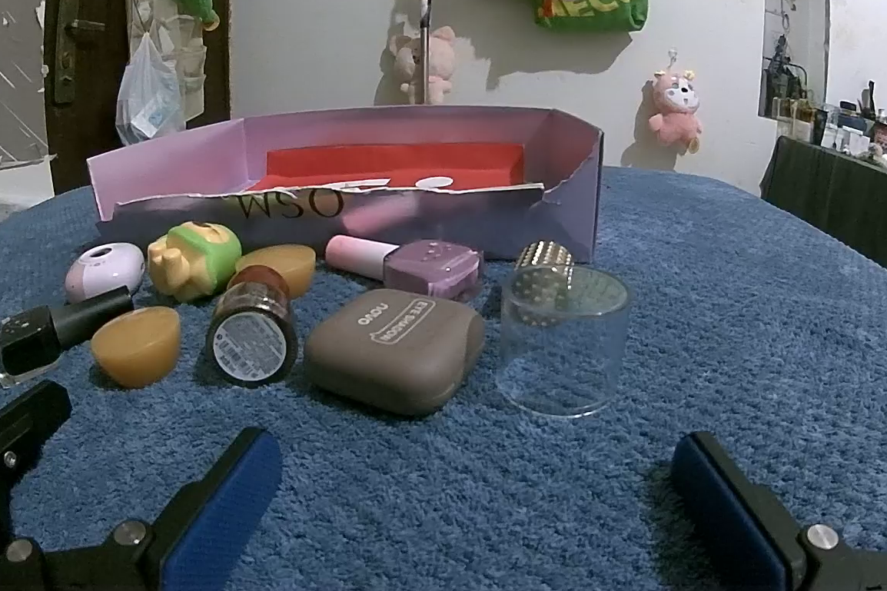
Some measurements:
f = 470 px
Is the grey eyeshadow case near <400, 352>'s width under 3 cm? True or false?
False.
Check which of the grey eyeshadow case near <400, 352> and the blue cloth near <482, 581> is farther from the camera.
The grey eyeshadow case.
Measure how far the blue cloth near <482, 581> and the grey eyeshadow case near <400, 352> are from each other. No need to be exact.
0.07 m.
